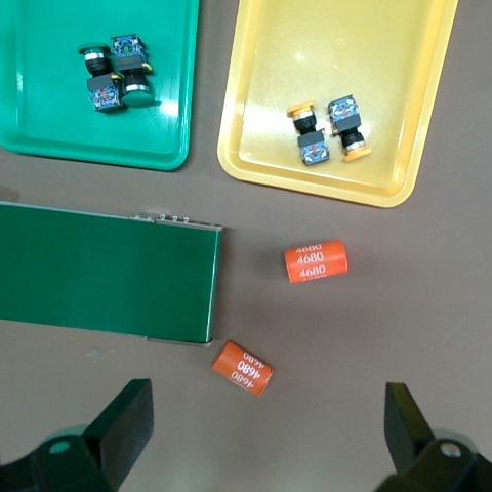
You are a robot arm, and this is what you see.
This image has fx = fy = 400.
(1) To slide the yellow tray seen at [320, 50] to the nearest side edge of the photo, which way should it move, right or left?
Solution: right
(2) Suppose the lens faces north horizontally: is the yellow tray seen at [320, 50] more to the east or west of the image centre?
Solution: east
